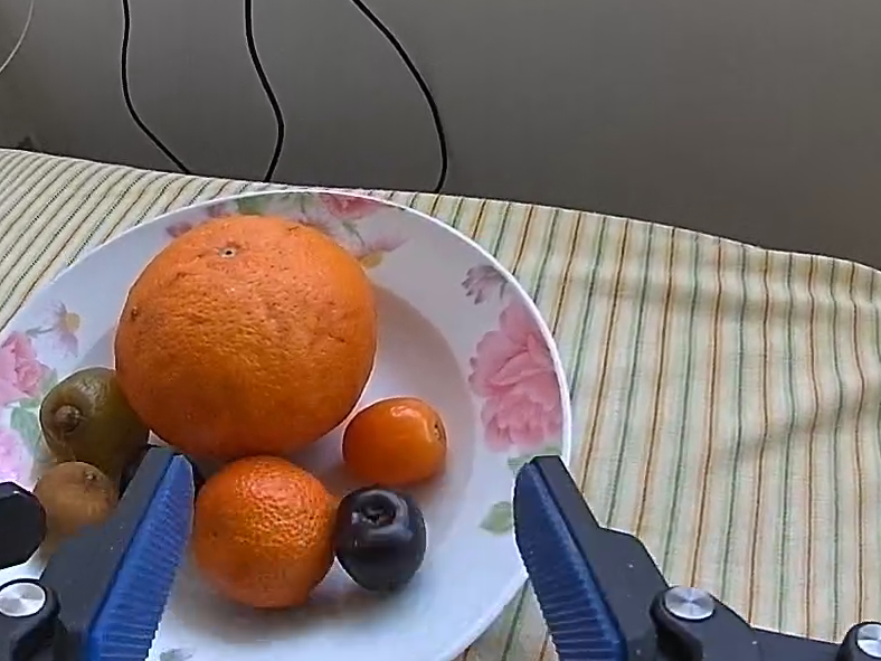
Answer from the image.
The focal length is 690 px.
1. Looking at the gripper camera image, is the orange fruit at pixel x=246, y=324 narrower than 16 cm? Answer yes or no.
yes
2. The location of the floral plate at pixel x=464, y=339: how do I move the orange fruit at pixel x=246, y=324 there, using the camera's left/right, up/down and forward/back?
right by 5.7 cm, down by 0.6 cm and forward by 4.0 cm
